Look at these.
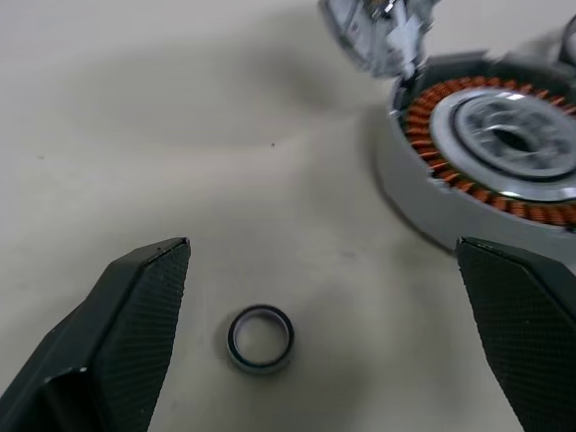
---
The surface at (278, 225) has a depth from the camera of 137 millimeters.
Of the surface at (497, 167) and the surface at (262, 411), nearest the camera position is the surface at (262, 411).
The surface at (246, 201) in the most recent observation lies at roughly 142 millimeters from the camera.
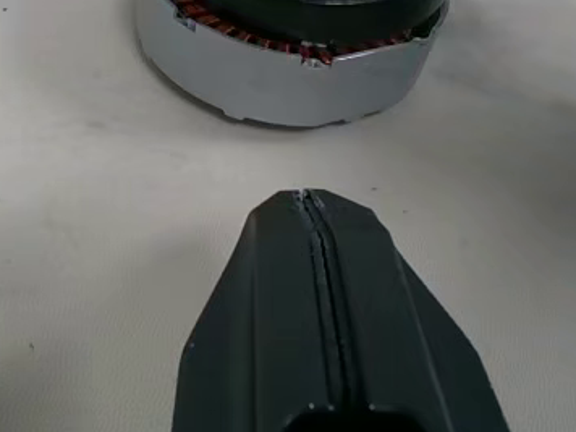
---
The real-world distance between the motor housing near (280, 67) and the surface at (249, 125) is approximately 25 millimeters.
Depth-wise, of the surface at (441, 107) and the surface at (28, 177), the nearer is the surface at (28, 177).
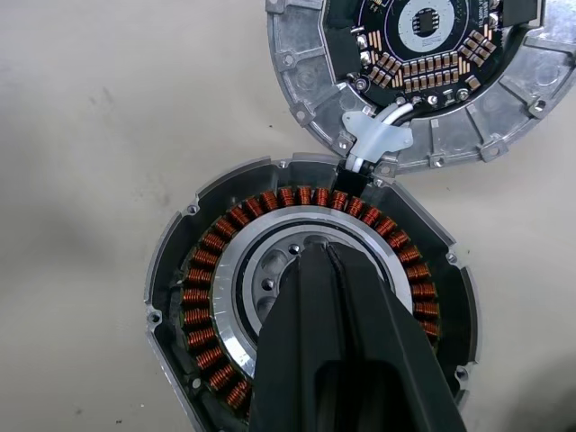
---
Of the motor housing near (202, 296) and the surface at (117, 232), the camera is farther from the surface at (117, 232).
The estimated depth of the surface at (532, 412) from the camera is 115 millimeters.
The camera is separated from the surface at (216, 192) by 117 millimeters.
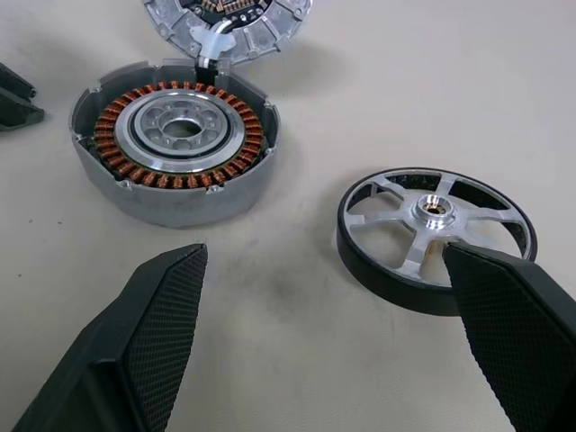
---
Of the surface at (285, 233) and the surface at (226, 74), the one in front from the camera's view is the surface at (285, 233).
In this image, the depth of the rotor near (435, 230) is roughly 151 millimeters.
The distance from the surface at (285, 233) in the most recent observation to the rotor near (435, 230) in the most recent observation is 66 millimeters.
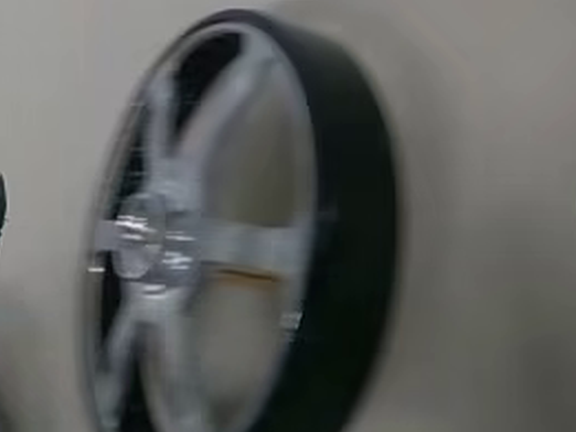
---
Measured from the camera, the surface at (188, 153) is 160 millimeters away.
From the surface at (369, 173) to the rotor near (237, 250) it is 30 millimeters.
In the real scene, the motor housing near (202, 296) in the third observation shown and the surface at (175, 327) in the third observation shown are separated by 11 millimeters, point to point.
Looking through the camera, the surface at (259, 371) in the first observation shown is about 105 millimeters away.
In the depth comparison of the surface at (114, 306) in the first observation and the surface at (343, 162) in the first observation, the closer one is the surface at (114, 306) in the first observation.
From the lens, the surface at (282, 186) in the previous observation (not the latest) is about 184 millimeters away.
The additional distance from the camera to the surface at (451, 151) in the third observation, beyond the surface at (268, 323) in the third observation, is 50 millimeters.
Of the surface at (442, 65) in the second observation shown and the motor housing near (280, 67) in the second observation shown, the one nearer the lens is the motor housing near (280, 67) in the second observation shown.
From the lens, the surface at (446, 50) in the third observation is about 108 millimeters away.
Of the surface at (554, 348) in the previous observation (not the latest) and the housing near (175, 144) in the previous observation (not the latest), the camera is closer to the surface at (554, 348) in the previous observation (not the latest).
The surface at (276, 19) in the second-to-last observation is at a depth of 191 millimeters.
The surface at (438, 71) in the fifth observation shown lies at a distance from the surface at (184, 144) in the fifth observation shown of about 48 millimeters.
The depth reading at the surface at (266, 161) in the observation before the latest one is 157 millimeters.
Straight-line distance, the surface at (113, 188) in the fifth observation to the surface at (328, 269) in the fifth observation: 61 millimeters.
